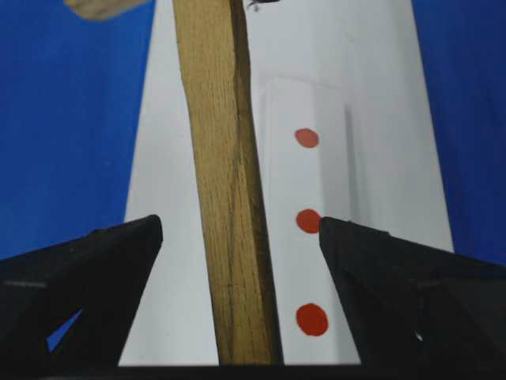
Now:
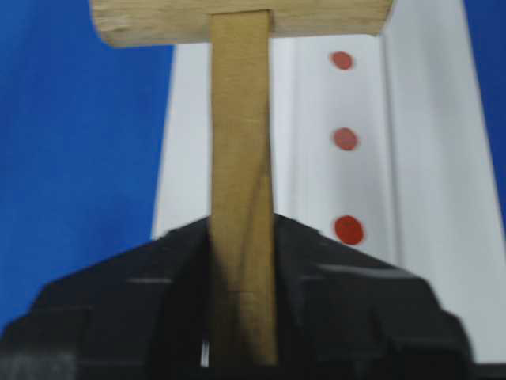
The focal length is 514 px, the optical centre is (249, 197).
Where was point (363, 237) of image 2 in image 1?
[327, 325]
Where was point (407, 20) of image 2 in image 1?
[370, 92]
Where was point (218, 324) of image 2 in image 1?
moved
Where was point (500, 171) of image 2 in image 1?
[460, 249]
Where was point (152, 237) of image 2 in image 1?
hidden
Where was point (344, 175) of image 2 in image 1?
[307, 259]
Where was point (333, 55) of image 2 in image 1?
[297, 131]
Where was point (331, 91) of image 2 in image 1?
[295, 170]
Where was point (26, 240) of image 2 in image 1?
out of view
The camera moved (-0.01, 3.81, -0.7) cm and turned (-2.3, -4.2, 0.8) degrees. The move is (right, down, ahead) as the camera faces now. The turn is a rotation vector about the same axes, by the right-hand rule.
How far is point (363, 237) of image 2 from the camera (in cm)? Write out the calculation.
In image 1: (327, 325)
Lens distortion: small
Without the rotation = (327, 325) rotated by (2.3, 4.2, -0.8) degrees = (367, 304)
Shift in y = 304 - 237 = 67 px
Pixels from centre = 304 - 197 = 107 px
Depth = (focal length * move down - pixels from centre * move ahead) / shift = (514 * 3.81 - 107 * (-0.7)) / 67 = (1958.34 - (-74.9)) / 67 = 2033.24 / 67 = 30.3 cm
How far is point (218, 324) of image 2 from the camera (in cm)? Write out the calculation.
In image 1: it moved, so can't triangulate
Estimated depth ≈ 12.8 cm
